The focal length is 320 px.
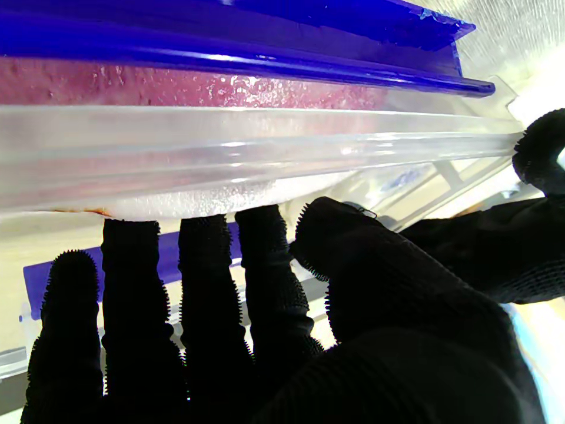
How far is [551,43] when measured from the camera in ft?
0.745

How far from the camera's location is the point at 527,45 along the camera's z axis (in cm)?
21.4

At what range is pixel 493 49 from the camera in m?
0.201

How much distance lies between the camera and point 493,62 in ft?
0.707

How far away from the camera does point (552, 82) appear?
0.293m

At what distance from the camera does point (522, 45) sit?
0.699 feet
